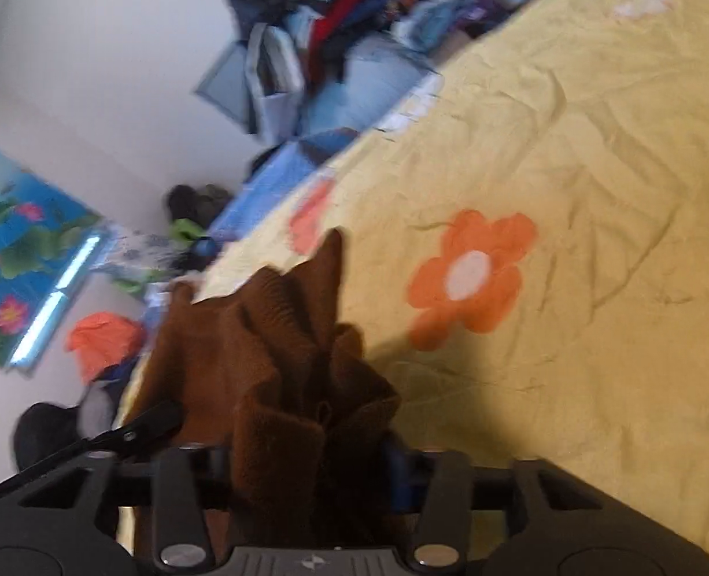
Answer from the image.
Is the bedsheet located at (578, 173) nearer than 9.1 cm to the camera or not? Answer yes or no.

No

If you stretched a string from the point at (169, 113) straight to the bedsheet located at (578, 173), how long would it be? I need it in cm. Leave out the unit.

288.0

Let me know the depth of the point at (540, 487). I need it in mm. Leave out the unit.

74

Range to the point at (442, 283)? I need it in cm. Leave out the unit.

26.0

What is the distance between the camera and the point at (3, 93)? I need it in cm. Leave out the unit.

226.4

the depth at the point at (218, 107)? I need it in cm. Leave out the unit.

247.0

